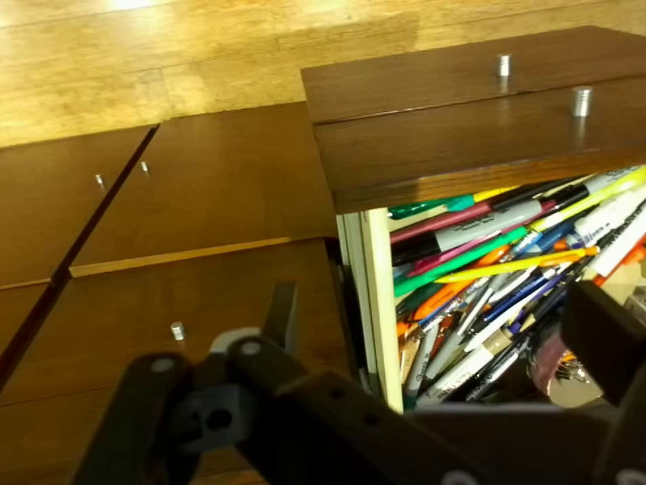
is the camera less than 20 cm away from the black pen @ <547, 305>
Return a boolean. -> false
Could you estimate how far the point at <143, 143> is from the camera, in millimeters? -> 1175 mm
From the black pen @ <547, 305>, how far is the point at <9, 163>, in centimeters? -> 119.5 cm
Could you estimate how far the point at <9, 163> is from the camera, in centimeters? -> 116.2 cm
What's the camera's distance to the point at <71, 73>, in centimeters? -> 121.9 cm
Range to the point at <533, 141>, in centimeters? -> 29.4 cm
